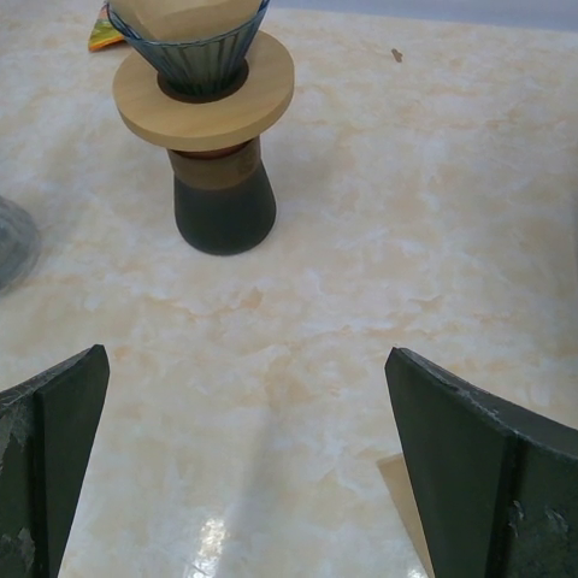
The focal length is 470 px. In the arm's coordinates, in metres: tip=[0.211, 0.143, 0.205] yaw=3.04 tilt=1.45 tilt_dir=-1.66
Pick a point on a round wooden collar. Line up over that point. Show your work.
Round wooden collar: pixel (169, 123)
Spot straight below the gripper: (272, 482)
Error right in the picture ≈ -0.054 m
Error up in the picture ≈ 0.178 m
Picture right, in the arm's axes = (cos(yaw), sin(yaw)) = (cos(3.04), sin(3.04)) = (-0.995, 0.101)
Picture up, in the arm's axes = (-sin(yaw), cos(yaw)) = (-0.101, -0.995)
Move = error right × picture right + error up × picture up = -0.054 × (-0.995, 0.101) + 0.178 × (-0.101, -0.995) = (0.036, -0.183) m
Goal = tip + move = (0.211, 0.143) + (0.036, -0.183) = (0.247, -0.040) m
Distance to move = √(0.036² + (-0.183)²) = 0.187 m
Already lined up (within 0.02 m)? 0.187 ≥ 0.02, so no
